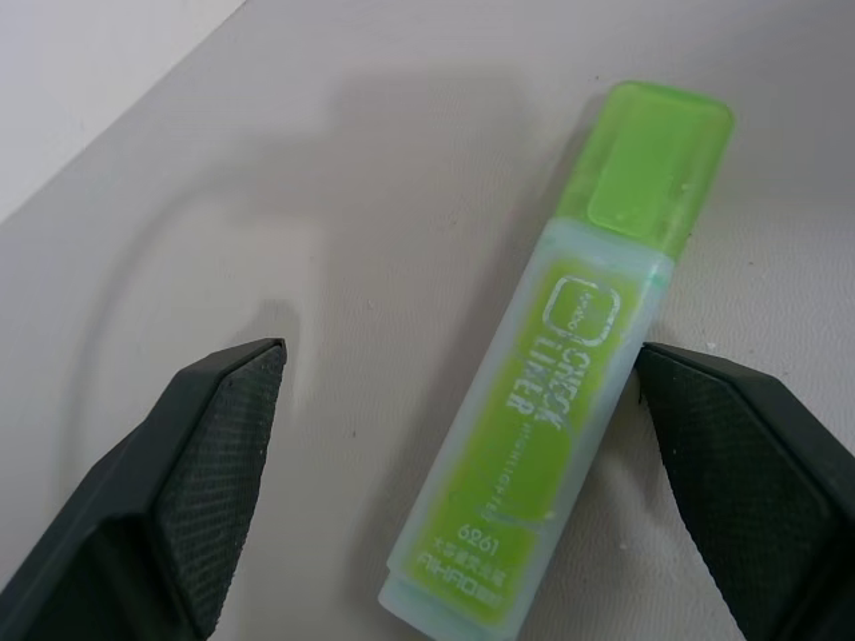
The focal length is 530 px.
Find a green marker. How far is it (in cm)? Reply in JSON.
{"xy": [575, 361], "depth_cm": 8.8}
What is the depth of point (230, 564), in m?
0.077
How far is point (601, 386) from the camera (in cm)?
8.6
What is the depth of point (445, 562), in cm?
8.4
